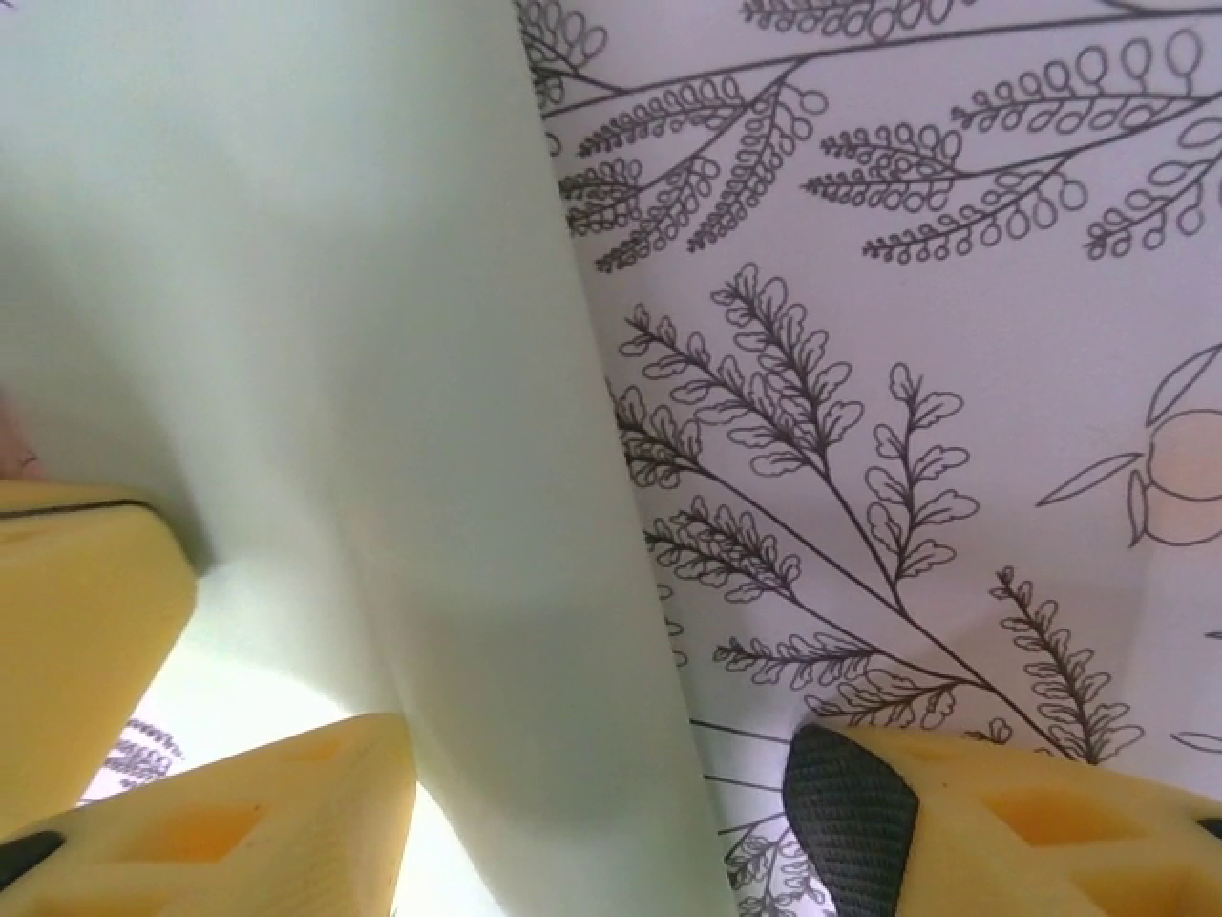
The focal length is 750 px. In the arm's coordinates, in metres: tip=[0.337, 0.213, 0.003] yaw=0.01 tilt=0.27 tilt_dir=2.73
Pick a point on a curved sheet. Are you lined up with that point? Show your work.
Curved sheet: pixel (327, 383)
Going straight down, the gripper lands at: (626, 742)
Offset right in the image ≈ -0.036 m
Offset up in the image ≈ 0.045 m
Image right, in the arm's axes = (cos(yaw), sin(yaw)) = (cos(0.01), sin(0.01)) = (1.000, 0.010)
Image up, in the arm's axes = (-sin(yaw), cos(yaw)) = (-0.010, 1.000)
Move = offset right * image right + offset up * image up = -0.036 * (1.000, 0.010) + 0.045 * (-0.010, 1.000) = (-0.036, 0.045) m
Goal = tip + move = (0.337, 0.213) + (-0.036, 0.045) = (0.301, 0.258) m
Distance to move = sqrt((-0.036)^2 + 0.045^2) = 0.058 m
Lined up (within 0.02 m)? 0.058 >= 0.02, so no
